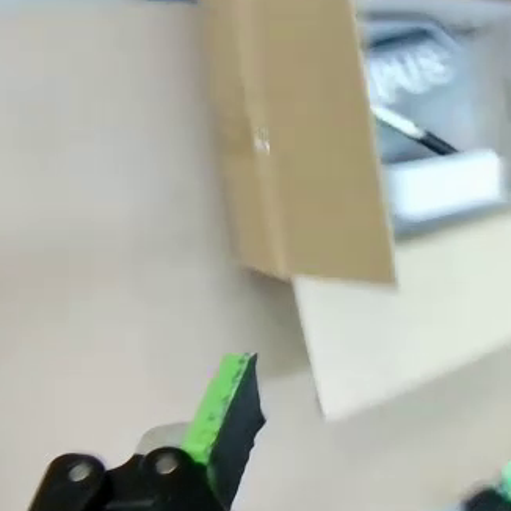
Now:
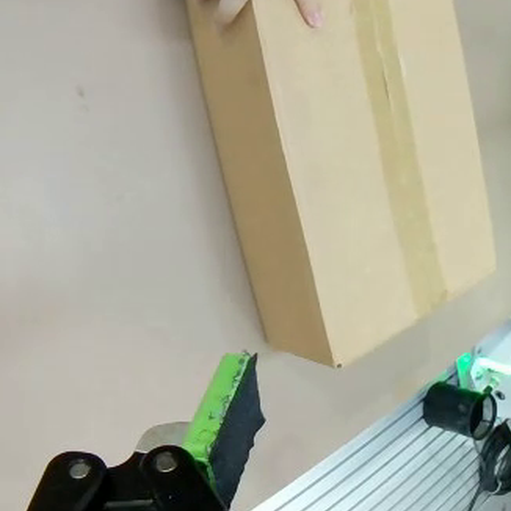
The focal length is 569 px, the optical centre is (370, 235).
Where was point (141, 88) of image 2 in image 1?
[234, 192]
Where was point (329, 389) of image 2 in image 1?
[369, 488]
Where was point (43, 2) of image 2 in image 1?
[148, 97]
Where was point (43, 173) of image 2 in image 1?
[130, 259]
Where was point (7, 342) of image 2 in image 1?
[74, 401]
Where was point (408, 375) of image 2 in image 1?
[450, 485]
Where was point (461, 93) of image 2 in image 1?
out of view
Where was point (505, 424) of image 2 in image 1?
out of view
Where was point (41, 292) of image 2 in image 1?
[113, 364]
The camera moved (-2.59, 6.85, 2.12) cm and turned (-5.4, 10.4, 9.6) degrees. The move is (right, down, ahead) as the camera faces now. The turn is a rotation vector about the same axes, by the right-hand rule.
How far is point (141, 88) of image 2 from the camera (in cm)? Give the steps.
Same point in image 1: (234, 192)
Lens distortion: too large to triangulate
Depth by eye ≈ 44.9 cm
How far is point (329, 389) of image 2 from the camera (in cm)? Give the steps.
Same point in image 1: (369, 488)
Lens distortion: too large to triangulate
Depth by eye ≈ 60.8 cm
